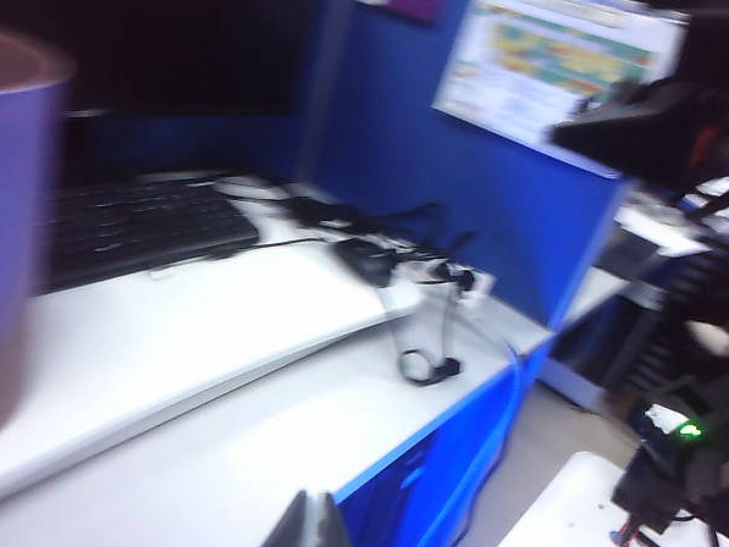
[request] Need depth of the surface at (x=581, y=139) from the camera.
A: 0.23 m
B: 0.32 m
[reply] B: 0.32 m
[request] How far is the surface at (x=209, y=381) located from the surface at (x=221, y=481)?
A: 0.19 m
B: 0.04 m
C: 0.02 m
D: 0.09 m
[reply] D: 0.09 m
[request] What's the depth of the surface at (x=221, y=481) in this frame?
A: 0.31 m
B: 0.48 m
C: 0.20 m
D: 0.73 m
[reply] B: 0.48 m
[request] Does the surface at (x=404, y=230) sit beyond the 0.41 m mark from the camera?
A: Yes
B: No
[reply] A: Yes
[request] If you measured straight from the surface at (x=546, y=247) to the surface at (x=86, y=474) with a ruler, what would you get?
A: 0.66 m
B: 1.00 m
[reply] A: 0.66 m
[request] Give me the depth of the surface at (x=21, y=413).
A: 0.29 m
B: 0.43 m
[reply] B: 0.43 m
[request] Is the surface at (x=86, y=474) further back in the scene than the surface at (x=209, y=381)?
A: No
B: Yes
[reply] A: No
